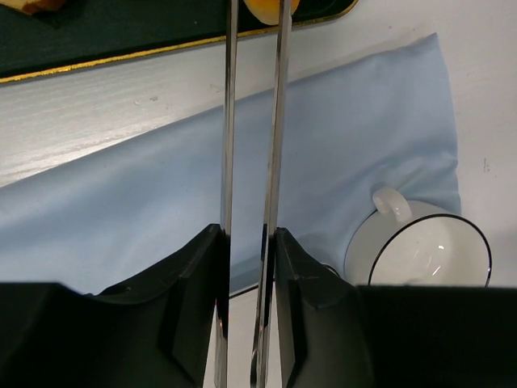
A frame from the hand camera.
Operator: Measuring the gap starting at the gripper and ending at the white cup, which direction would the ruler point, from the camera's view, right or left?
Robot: right
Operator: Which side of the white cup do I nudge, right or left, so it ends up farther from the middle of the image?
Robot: left
